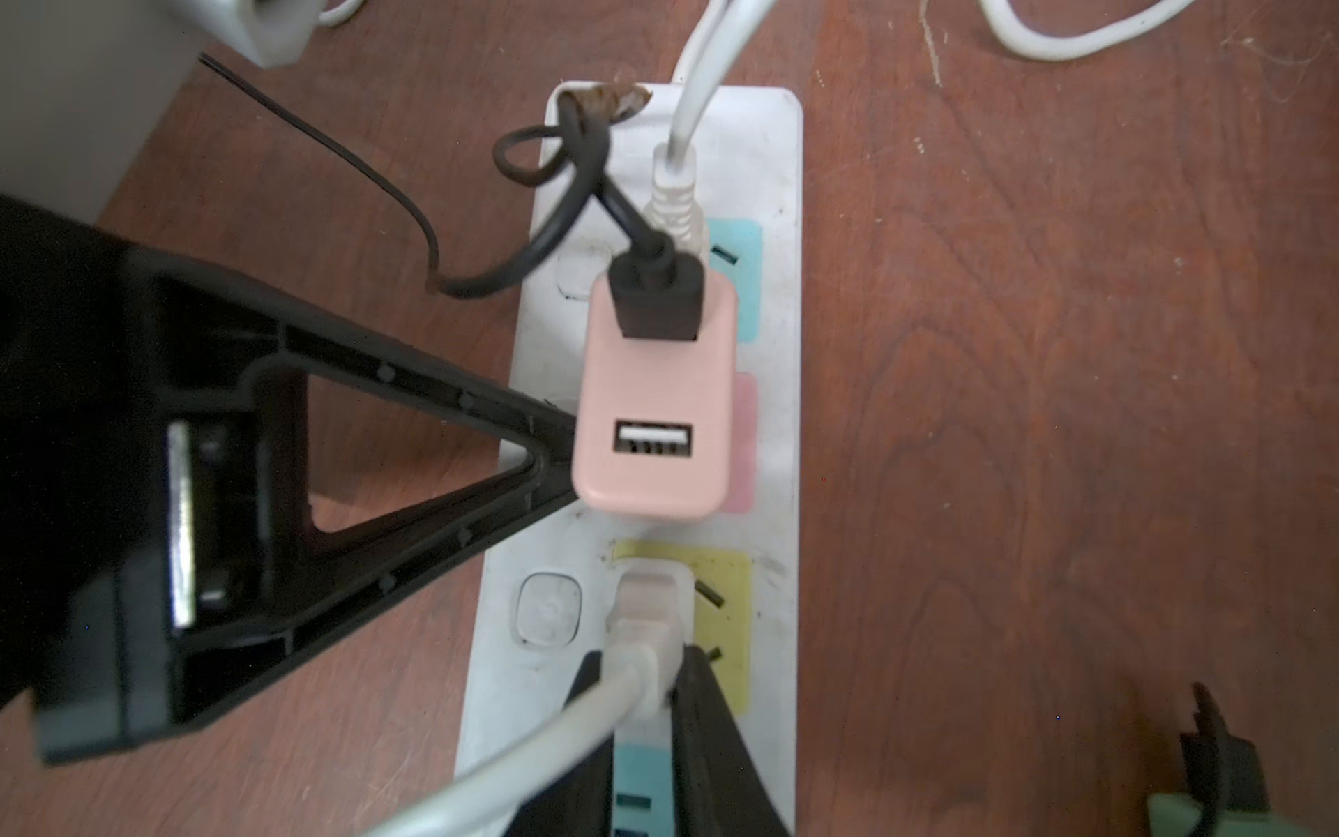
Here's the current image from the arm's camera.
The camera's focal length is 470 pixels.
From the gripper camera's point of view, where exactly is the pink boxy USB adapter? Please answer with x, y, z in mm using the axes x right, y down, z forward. (0, 2, 75)
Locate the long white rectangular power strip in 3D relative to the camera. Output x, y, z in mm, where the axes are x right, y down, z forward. (33, -13, 125)
